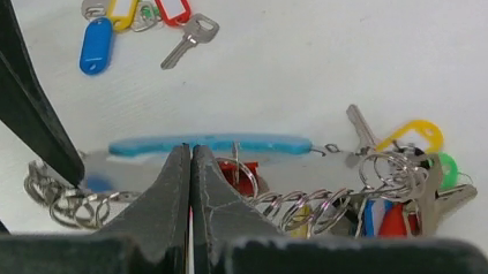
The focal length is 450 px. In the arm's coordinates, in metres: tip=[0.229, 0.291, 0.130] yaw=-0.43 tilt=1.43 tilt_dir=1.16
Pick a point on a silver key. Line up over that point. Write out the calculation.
Silver key: pixel (200, 31)
Where the gripper would land: (221, 242)
Offset right in the image ~ -0.011 m
Offset up in the image ~ 0.151 m
Image right, in the arm's axes = (cos(yaw), sin(yaw)) = (cos(-0.43), sin(-0.43)) = (0.909, -0.417)
Image up, in the arm's axes = (-sin(yaw), cos(yaw)) = (0.417, 0.909)
Move = offset right * image right + offset up * image up = -0.011 * (0.909, -0.417) + 0.151 * (0.417, 0.909) = (0.053, 0.142) m
New position = tip + move = (0.229, 0.291) + (0.053, 0.142) = (0.282, 0.433) m
Length of the move = sqrt(0.053**2 + 0.142**2) = 0.152 m
Already lined up (within 0.02 m)? 0.152 >= 0.02, so no
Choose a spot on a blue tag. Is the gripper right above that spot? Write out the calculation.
Blue tag: pixel (97, 48)
Where the gripper would land: (221, 242)
Offset right in the image ~ -0.086 m
Offset up in the image ~ 0.140 m
Image right, in the arm's axes = (cos(yaw), sin(yaw)) = (cos(-0.43), sin(-0.43)) = (0.909, -0.417)
Image up, in the arm's axes = (-sin(yaw), cos(yaw)) = (0.417, 0.909)
Move = offset right * image right + offset up * image up = -0.086 * (0.909, -0.417) + 0.140 * (0.417, 0.909) = (-0.020, 0.163) m
New position = tip + move = (0.229, 0.291) + (-0.020, 0.163) = (0.209, 0.454) m
Length of the move = sqrt((-0.020)**2 + 0.163**2) = 0.164 m
Lined up (within 0.02 m)? 0.164 >= 0.02, so no
